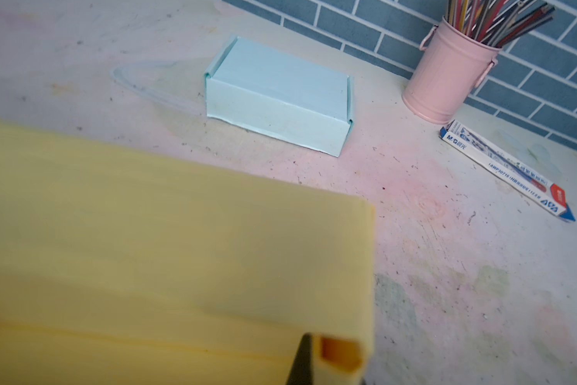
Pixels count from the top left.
[request] Compared with the left side of the image, does the right side show less or more of the pink cup at (x=455, y=63)?
A. more B. less
[reply] A
[request] Do you disagree or agree: the gripper isn't to the right of the pink cup at (x=455, y=63) in the wrist camera image.
A. disagree B. agree
[reply] B
